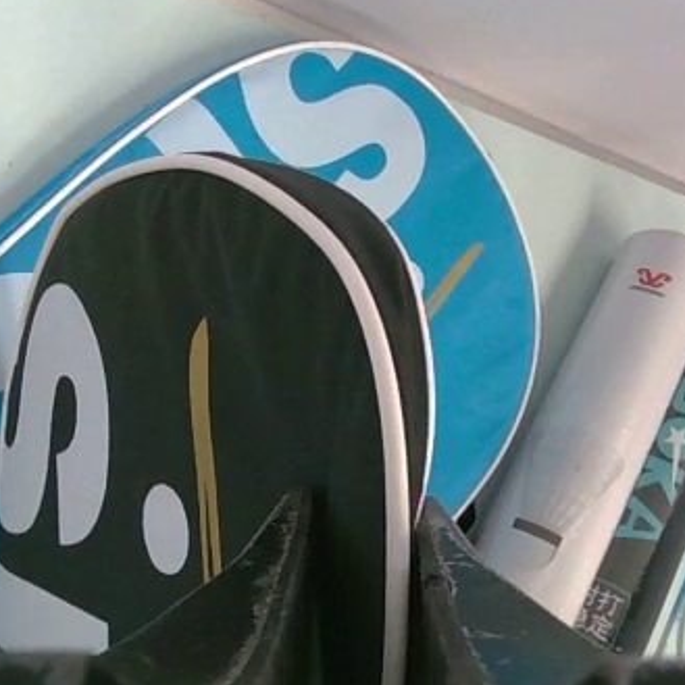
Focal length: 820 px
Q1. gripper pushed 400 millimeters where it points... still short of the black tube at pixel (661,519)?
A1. No

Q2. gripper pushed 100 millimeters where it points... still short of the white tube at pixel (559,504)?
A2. Yes

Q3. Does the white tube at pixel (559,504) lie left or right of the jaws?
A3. Right

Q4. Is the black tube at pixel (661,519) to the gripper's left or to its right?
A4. Right

